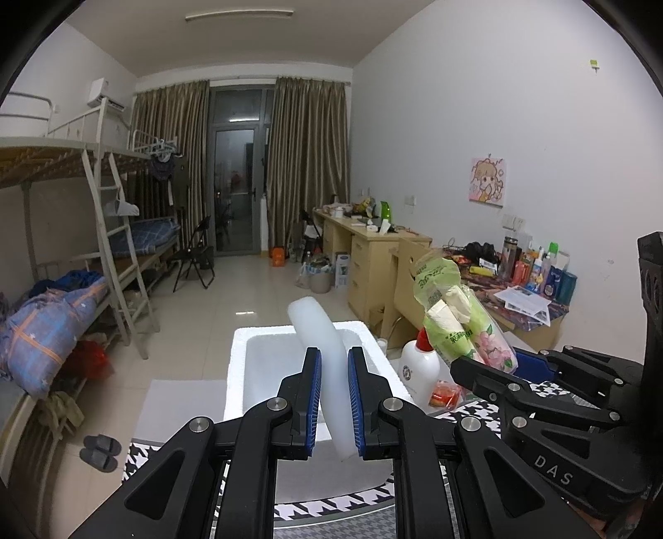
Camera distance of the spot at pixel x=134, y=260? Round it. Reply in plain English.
Estimated at 1.5 meters.
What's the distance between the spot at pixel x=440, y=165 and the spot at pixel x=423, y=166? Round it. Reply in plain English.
That's roughly 0.2 meters.
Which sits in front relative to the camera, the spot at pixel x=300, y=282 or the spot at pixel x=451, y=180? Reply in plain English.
Going with the spot at pixel x=451, y=180.
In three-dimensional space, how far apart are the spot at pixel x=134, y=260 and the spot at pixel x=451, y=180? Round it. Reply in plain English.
About 2.4 meters.
